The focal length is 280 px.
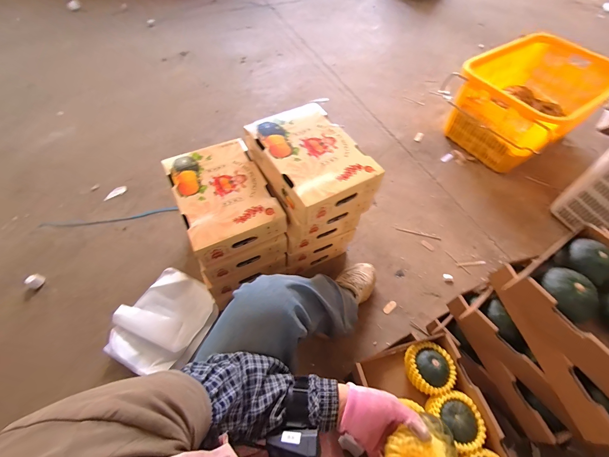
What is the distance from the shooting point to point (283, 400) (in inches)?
15.01

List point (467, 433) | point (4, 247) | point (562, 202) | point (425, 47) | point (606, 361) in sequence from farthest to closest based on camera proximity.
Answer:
point (425, 47)
point (562, 202)
point (4, 247)
point (467, 433)
point (606, 361)

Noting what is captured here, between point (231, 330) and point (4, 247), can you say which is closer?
point (231, 330)

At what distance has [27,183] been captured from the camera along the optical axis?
34.95 inches

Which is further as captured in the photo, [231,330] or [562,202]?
[562,202]

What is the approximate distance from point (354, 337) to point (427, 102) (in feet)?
3.880

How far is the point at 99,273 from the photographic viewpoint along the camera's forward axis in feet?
2.722

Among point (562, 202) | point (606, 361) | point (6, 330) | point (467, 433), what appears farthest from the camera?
point (562, 202)

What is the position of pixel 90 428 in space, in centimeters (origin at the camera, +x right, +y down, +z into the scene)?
(-13.0, 12.2, 17.1)

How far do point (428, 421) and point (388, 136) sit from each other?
42.35 inches

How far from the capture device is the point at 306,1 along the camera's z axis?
180.1 centimetres

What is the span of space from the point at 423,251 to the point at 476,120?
0.584 metres

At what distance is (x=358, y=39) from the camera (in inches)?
64.55

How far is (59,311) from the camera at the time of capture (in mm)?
749

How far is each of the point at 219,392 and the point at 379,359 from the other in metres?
0.412

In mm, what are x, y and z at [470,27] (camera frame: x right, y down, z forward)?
(1091, -1326, 1846)

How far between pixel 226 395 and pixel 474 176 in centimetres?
118.7

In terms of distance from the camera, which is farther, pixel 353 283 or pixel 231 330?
pixel 353 283

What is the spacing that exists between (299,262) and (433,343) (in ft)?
1.300

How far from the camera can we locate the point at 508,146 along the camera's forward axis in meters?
1.044

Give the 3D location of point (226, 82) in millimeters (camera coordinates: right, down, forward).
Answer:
(-384, -719, 1384)

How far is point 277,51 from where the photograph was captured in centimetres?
155.8

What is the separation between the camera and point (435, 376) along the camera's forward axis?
0.570 m
